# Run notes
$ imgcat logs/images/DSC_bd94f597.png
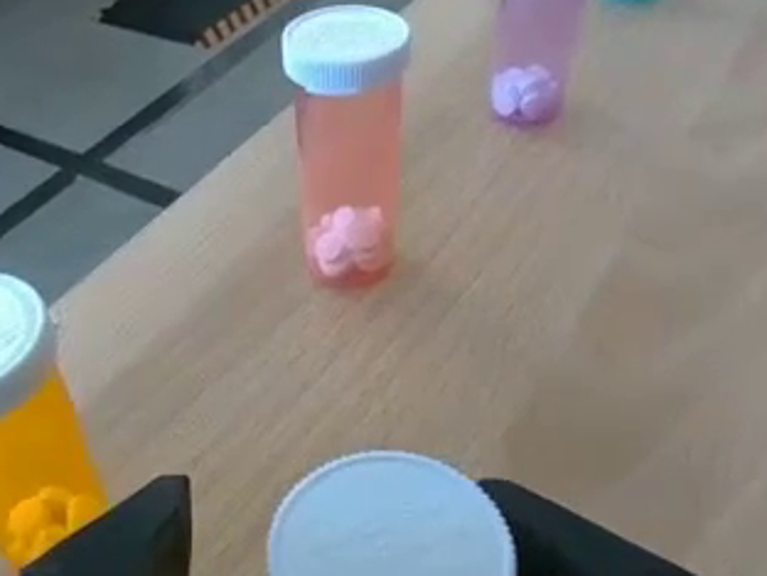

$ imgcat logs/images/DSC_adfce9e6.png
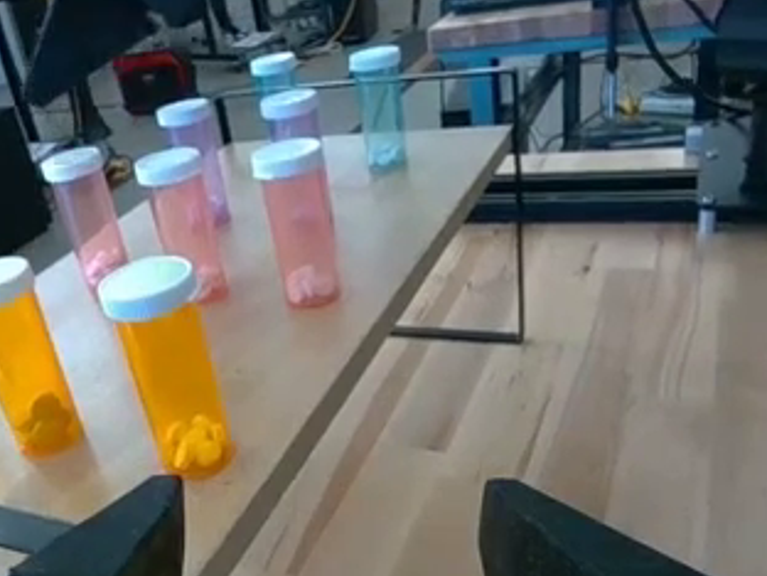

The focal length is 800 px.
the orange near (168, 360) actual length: 6.6 cm.
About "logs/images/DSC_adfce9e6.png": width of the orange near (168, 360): 2.2 cm.
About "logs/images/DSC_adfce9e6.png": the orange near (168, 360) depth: 21.8 cm.
